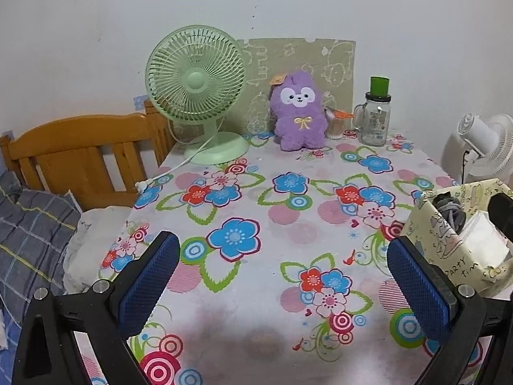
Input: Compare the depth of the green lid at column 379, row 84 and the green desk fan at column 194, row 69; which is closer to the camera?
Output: The green desk fan is nearer.
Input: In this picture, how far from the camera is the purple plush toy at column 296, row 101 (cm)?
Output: I'd say 63.5 cm.
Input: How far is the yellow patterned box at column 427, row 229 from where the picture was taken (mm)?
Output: Maybe 273 mm.
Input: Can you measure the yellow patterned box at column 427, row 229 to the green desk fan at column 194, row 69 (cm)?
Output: Just about 47.9 cm.
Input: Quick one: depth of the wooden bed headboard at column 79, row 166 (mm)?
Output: Roughly 695 mm from the viewpoint.
